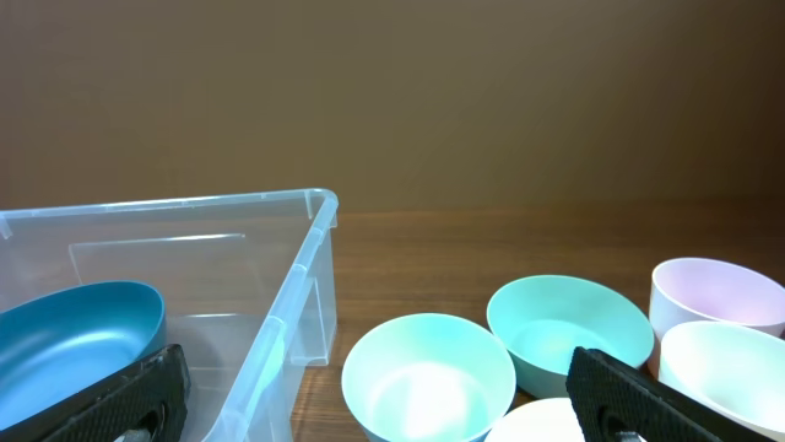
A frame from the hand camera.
Prompt: Down or up in the picture: which way must the light blue bowl at pixel (429, 372) go to end up at the pink cup?
a. up
b. down
Response: a.

Prompt: Is the light blue bowl at pixel (429, 372) sitting left or right of the pink cup in the photo?
a. right
b. left
Response: b.

